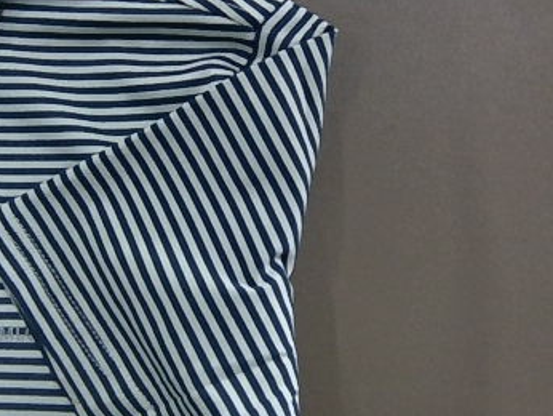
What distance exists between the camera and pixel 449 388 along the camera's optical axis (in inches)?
11.47

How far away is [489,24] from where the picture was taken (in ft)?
1.01

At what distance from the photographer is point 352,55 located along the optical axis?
1.021 feet

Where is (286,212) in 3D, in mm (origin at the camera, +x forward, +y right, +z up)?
(292, 4, -2)

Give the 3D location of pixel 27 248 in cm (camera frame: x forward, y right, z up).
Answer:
(30.6, -10.4, -1.7)

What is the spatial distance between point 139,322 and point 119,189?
56 mm

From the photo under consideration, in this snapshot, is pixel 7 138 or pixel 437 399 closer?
pixel 437 399

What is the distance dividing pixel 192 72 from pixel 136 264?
83 millimetres

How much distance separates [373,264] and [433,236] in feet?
0.09

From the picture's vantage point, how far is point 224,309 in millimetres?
282

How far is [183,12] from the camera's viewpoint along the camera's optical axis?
308 mm

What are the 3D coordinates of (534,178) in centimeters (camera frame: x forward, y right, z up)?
(29.9, 10.3, 1.2)

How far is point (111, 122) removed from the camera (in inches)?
12.42

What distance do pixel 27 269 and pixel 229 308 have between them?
90 mm

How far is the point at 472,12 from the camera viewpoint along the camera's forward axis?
0.31m

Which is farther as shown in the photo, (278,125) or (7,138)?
(7,138)

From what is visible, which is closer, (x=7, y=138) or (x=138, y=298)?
(x=138, y=298)

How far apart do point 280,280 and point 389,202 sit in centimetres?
5.6

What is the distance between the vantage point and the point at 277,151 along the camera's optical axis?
0.969 ft

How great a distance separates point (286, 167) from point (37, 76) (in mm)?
118

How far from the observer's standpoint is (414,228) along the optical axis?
0.985 ft
